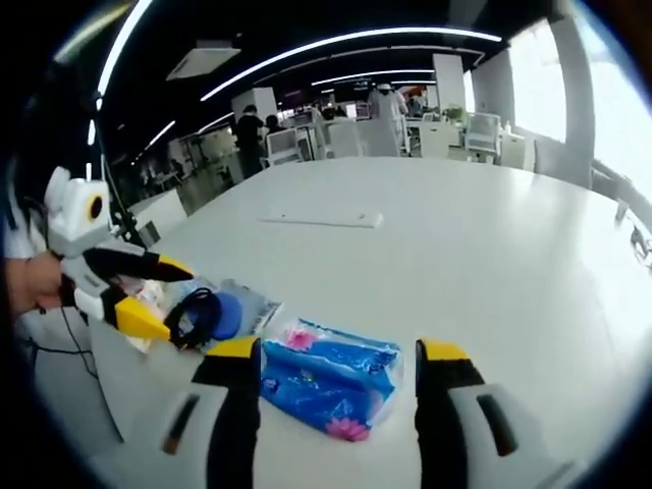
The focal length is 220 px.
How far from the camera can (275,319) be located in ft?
0.856

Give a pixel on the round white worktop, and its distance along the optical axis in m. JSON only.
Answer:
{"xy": [489, 245], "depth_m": 0.307}

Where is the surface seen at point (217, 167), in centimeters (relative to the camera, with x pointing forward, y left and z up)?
(405.0, 264.7, 180.9)

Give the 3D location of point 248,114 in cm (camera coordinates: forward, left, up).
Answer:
(294.7, 150.1, 230.2)

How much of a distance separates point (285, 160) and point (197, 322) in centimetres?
285.0

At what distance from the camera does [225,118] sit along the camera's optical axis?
4500mm

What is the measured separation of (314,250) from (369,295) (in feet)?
0.483

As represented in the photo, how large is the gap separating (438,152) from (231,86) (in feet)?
17.306

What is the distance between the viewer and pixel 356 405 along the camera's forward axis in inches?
5.87

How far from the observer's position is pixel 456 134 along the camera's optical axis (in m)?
2.251

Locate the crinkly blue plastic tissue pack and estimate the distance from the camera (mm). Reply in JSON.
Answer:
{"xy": [331, 380], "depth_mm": 172}

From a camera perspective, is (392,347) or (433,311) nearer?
(392,347)

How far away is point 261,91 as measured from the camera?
4218mm

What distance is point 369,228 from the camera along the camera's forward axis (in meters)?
0.411

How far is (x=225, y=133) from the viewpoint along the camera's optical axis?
462.1 centimetres

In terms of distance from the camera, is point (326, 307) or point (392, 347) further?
point (326, 307)

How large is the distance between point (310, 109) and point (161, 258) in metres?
3.760

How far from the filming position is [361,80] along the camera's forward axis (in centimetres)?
244.9

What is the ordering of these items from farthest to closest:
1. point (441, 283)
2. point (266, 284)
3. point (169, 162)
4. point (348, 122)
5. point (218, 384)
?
point (169, 162) → point (348, 122) → point (266, 284) → point (441, 283) → point (218, 384)
